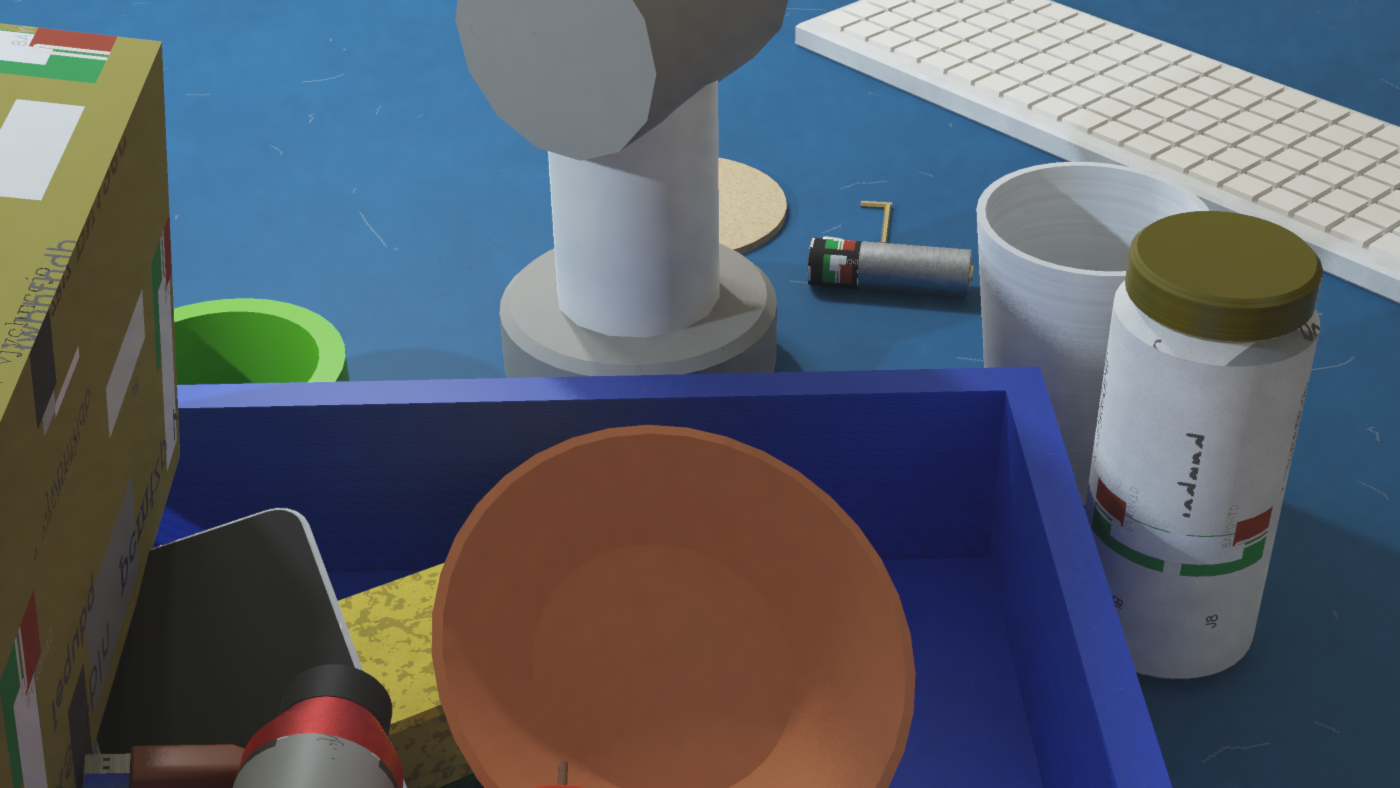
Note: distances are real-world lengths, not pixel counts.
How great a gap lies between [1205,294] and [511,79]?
0.866ft

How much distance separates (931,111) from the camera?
94.5 cm

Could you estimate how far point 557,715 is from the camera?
1.674ft

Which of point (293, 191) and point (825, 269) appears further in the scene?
point (293, 191)

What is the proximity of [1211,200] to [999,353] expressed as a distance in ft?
0.791

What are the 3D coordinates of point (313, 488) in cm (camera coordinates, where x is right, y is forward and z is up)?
(-13.2, 61.9, -3.2)

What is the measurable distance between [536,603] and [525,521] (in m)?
0.024

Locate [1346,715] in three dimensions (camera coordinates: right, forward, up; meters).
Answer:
(0.207, 0.580, -0.103)

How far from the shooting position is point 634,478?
542 millimetres

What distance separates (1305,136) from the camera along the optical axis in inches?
34.68

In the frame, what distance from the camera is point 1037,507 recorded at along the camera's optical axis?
55.2 centimetres

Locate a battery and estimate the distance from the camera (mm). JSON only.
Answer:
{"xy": [890, 267], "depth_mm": 783}

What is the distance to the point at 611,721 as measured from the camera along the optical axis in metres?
0.513

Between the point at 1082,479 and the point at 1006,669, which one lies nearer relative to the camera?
the point at 1006,669

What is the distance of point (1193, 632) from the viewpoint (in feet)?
1.886

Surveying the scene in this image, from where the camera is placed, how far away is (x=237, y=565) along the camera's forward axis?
1.796 ft

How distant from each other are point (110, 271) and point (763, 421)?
0.229m

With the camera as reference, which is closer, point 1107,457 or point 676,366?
point 1107,457

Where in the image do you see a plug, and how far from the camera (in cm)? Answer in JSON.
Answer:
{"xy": [165, 767], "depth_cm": 48.2}
